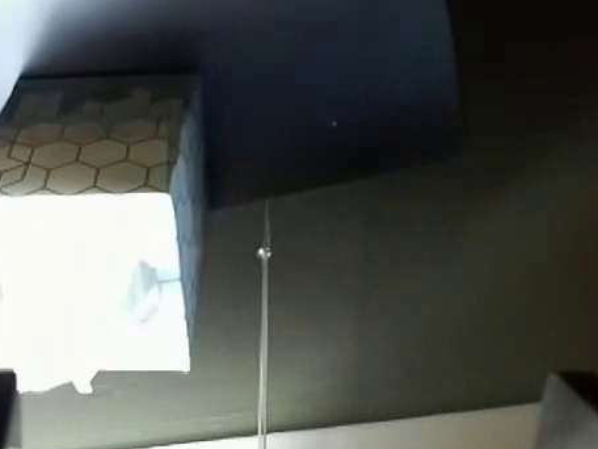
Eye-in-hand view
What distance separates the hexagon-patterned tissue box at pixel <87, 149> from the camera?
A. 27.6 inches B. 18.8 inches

B

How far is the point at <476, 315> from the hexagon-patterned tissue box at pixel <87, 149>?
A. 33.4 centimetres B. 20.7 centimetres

A

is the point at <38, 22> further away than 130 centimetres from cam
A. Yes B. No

B

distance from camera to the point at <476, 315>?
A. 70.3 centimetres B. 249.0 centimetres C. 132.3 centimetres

A

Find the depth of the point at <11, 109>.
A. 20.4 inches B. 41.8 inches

A

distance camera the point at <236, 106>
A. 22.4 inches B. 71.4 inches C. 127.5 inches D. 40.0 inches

A

